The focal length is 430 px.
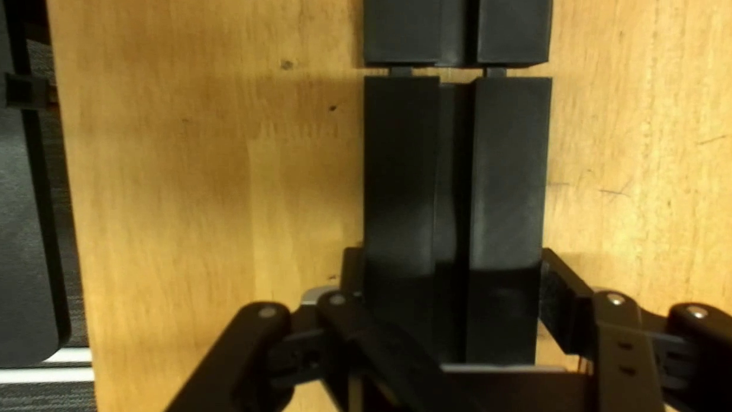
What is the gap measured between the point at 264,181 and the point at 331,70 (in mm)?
49

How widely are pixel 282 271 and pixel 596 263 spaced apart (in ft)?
0.425

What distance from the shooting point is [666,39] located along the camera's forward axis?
0.543 feet

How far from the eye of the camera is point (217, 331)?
0.177 meters

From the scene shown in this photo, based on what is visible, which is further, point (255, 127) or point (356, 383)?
point (255, 127)

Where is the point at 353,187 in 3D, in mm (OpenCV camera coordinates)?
(-5, -7, 170)

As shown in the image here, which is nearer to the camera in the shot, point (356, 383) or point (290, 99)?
point (356, 383)

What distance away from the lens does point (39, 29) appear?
27.4 centimetres

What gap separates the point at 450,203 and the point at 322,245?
0.174ft

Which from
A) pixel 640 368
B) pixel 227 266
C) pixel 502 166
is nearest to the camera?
pixel 640 368

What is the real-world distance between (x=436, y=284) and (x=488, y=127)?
6.1 cm

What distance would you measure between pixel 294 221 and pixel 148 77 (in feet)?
0.244

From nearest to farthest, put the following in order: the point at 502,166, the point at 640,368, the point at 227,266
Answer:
the point at 640,368 → the point at 502,166 → the point at 227,266

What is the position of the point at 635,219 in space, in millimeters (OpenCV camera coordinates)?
(111, 6, 177)

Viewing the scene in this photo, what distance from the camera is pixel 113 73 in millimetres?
158

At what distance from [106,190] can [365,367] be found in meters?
0.128

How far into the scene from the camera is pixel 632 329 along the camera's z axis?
0.100 m

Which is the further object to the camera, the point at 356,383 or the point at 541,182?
the point at 541,182

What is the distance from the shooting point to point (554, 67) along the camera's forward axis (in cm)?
16.5

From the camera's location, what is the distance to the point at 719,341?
0.340ft

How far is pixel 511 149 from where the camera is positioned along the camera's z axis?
0.493 feet

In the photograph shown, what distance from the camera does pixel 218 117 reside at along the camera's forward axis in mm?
163

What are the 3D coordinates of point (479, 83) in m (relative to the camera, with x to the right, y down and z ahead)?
(0.038, -0.042, 0.148)
